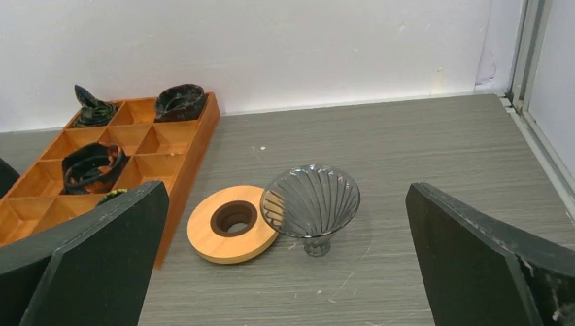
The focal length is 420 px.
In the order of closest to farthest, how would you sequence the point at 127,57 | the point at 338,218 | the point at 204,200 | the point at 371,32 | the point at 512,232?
1. the point at 512,232
2. the point at 338,218
3. the point at 204,200
4. the point at 371,32
5. the point at 127,57

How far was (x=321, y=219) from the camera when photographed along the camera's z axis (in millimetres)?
513

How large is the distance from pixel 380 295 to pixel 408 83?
0.42 metres

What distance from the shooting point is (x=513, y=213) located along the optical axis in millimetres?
506

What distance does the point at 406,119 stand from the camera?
2.248ft

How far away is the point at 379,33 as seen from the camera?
68.4cm

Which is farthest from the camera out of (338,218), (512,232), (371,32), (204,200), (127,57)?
(127,57)

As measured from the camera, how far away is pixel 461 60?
702 mm

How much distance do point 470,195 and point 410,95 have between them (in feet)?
0.86

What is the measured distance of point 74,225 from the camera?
0.10 m

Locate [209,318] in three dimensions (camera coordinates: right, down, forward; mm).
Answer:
(-85, 168, 465)

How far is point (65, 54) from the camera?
75.4 centimetres

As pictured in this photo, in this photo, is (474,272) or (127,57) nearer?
(474,272)

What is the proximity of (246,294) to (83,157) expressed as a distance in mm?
324

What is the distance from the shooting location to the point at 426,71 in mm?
719

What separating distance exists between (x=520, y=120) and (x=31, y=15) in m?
0.83

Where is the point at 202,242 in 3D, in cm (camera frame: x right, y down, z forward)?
(-10.3, 9.6, 51.5)

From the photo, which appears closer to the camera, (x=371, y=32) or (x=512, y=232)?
(x=512, y=232)

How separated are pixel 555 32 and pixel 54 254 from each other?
2.316 feet

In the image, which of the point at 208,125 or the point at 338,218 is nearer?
the point at 338,218

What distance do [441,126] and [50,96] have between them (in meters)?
0.73

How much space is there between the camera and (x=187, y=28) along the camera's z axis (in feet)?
2.32

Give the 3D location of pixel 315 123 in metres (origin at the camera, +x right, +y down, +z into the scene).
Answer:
(0.047, -0.068, 0.714)
